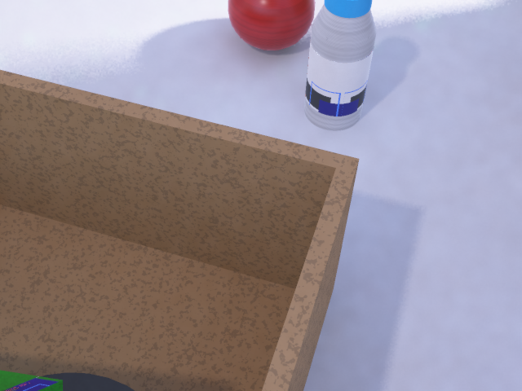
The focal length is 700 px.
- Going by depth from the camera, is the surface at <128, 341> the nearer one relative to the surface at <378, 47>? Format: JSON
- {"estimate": true}
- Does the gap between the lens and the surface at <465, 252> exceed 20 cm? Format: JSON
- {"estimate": true}
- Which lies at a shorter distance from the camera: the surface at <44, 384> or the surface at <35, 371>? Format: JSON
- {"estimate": "surface at <44, 384>"}
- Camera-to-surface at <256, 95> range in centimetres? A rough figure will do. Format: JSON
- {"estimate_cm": 53}
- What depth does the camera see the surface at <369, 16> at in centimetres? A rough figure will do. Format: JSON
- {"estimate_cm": 44}
